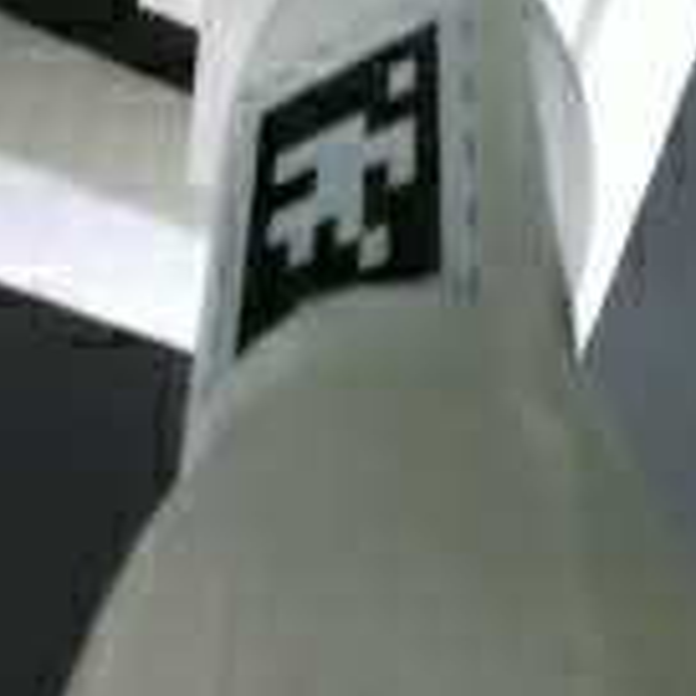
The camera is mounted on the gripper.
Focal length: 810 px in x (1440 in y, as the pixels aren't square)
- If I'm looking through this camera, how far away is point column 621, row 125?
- Maybe 16.4 centimeters.
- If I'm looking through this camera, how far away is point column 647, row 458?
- Maybe 24.7 centimeters.
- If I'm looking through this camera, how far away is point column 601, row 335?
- Maybe 22.9 centimeters.
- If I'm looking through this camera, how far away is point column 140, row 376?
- Maybe 23.2 centimeters.
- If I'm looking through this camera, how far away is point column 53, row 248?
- Maybe 17.8 centimeters.
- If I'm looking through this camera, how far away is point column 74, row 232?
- Maybe 17.6 centimeters.
